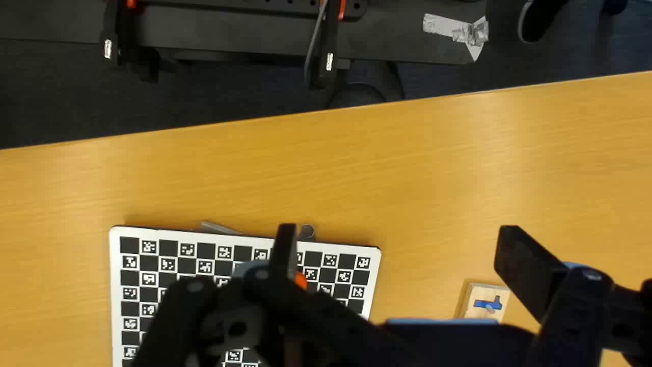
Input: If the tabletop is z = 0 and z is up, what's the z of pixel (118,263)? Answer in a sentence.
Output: It's 1.5 centimeters up.
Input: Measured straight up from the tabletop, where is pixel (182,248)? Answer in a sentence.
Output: Its height is 1.7 centimeters.
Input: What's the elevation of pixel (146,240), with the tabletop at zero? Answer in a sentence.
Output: It's 1.7 centimeters up.
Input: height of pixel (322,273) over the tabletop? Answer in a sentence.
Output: Its height is 1.5 centimeters.
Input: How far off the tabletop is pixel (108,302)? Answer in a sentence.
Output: Its height is 0.0 centimeters.
